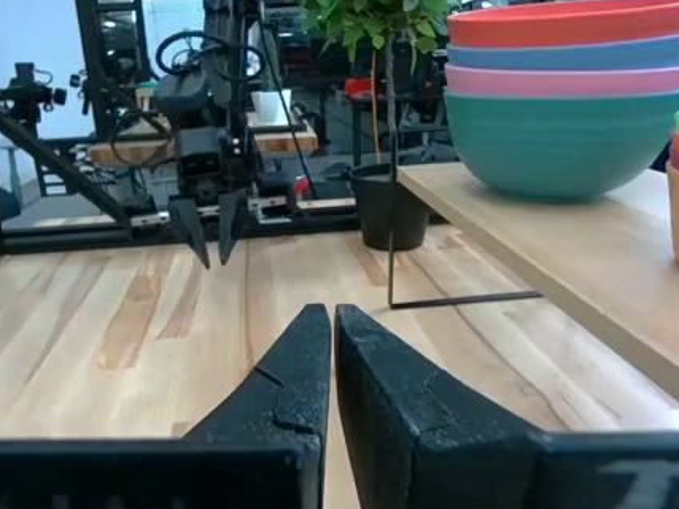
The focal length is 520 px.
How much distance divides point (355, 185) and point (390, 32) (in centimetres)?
19.2

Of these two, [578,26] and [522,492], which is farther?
[578,26]

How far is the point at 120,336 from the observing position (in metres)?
0.49

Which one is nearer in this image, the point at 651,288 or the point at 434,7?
the point at 651,288

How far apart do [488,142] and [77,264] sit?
1.872 feet

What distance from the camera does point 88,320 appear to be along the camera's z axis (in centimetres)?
52.5

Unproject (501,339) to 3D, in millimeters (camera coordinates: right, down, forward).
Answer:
(144, 76, 480)

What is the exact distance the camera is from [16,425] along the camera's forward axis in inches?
14.36

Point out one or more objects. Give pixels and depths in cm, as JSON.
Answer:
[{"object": "larger bowls", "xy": [550, 128], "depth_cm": 32.1}]

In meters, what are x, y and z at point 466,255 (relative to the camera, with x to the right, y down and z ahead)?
(0.160, 0.001, 0.681)

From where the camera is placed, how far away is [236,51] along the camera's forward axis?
0.62 meters

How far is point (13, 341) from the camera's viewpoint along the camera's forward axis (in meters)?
0.48

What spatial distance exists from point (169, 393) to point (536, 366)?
29.9 centimetres

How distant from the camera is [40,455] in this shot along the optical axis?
33mm

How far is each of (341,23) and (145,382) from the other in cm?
45.6

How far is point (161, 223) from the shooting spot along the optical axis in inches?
29.62

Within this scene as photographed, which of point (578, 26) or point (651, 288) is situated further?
point (578, 26)

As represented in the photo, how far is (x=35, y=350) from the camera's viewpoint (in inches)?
18.34
